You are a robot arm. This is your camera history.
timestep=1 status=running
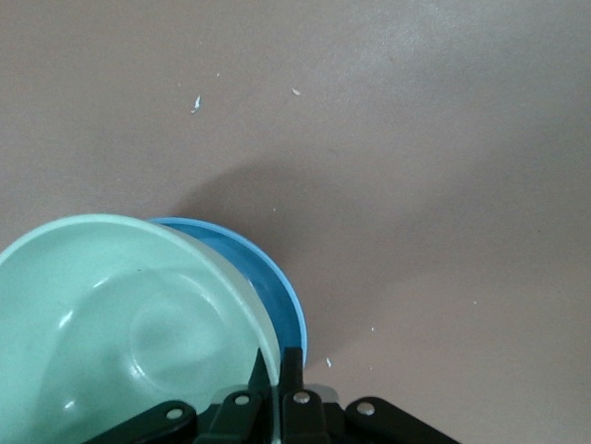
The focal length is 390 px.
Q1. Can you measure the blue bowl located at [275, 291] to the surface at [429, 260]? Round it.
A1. roughly 10 cm

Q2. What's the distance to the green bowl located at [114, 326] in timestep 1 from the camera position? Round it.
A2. Approximately 20 cm.

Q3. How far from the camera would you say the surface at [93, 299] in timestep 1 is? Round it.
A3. It's roughly 19 cm from the lens.

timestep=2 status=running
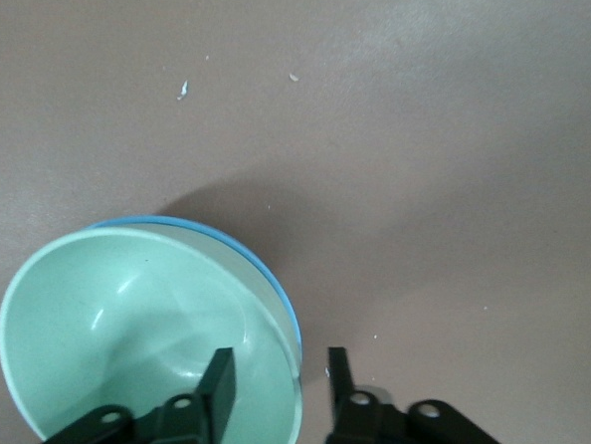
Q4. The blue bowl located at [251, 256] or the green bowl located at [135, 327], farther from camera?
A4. Farther: the green bowl

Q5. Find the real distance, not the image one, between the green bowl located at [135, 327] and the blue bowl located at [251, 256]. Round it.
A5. That's roughly 9 cm.

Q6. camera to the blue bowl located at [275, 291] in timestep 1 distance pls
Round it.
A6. It's 23 cm away.

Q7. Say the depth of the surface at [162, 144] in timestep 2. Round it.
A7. Close to 21 cm.

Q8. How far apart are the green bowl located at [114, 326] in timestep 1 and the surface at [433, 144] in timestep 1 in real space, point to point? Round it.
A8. Straight line: 20 cm.

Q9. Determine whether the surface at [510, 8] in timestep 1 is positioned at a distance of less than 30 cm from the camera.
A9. yes

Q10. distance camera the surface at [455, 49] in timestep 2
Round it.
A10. The surface at [455, 49] in timestep 2 sits about 20 cm away.

